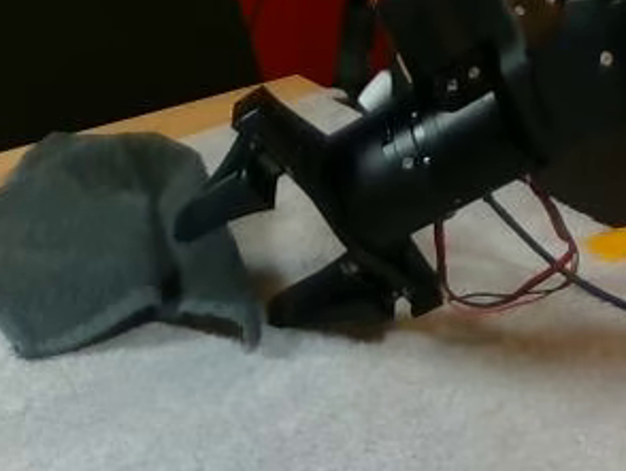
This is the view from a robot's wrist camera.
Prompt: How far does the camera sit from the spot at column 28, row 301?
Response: about 70.6 cm

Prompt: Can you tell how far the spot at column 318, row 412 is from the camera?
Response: about 64.9 cm

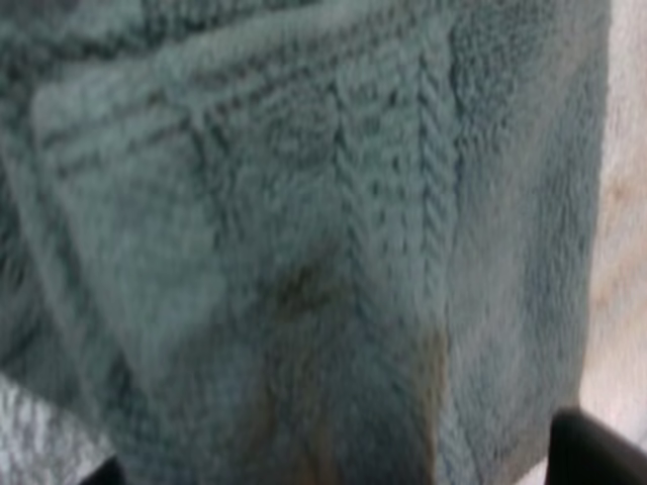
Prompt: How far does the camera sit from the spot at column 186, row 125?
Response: about 9.1 cm

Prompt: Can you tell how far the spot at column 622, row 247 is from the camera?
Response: about 25.5 cm

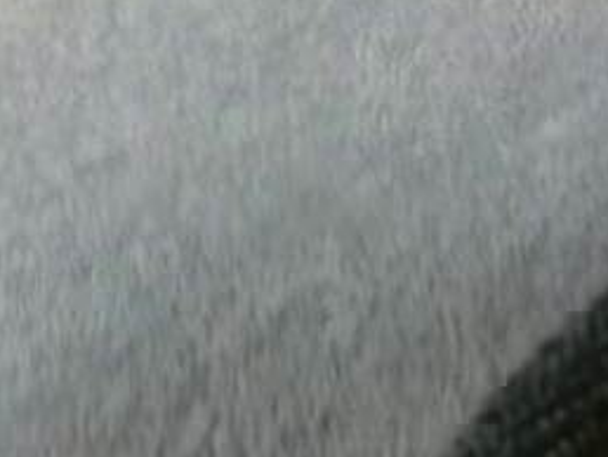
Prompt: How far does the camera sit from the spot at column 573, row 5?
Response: about 31.3 cm

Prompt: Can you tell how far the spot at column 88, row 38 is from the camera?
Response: about 33.6 cm

